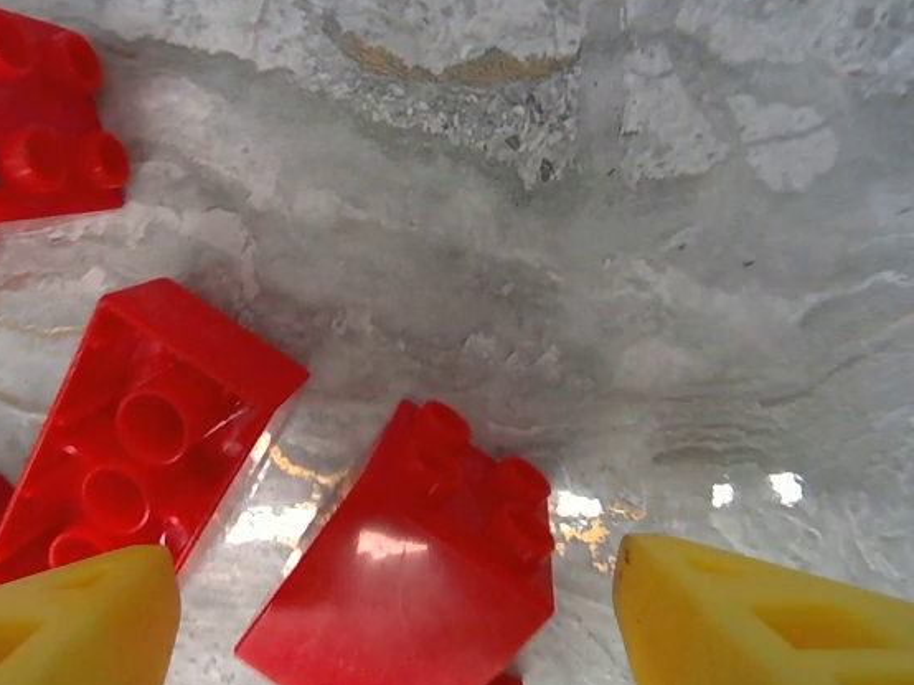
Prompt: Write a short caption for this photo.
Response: Toy bricks on a marbled surface

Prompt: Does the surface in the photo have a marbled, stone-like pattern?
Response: Yes, the surface has a grey and white marbled pattern.

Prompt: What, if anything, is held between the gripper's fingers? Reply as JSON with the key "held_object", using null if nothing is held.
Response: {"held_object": null}

